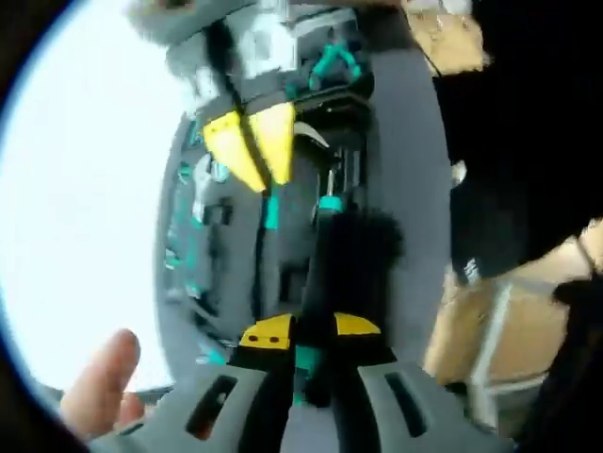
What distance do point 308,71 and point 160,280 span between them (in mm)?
560

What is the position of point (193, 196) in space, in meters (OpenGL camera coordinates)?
(-0.169, 0.045, -0.267)

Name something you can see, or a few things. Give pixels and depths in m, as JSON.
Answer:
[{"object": "grey foam toolbox tray", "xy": [405, 236], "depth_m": 0.142}, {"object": "small teal-and-silver tools", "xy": [193, 222], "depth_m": 0.254}]

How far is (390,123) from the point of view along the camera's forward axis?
0.510ft

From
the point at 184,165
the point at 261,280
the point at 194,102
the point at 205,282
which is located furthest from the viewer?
the point at 184,165

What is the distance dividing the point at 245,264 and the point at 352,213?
11.2 cm

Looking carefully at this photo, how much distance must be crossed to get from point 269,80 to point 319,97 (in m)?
0.09

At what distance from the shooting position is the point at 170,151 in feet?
1.60

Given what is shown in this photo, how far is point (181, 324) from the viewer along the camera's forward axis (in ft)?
1.10

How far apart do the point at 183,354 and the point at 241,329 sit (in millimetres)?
349

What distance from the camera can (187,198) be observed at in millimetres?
279

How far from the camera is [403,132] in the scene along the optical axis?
14.9 centimetres

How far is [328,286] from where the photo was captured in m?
0.12

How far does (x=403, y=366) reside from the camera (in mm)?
52

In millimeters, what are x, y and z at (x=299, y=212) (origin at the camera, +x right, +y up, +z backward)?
(-5, 11, -157)

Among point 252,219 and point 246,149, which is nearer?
point 246,149

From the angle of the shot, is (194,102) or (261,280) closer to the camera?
(194,102)

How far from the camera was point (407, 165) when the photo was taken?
0.480 ft
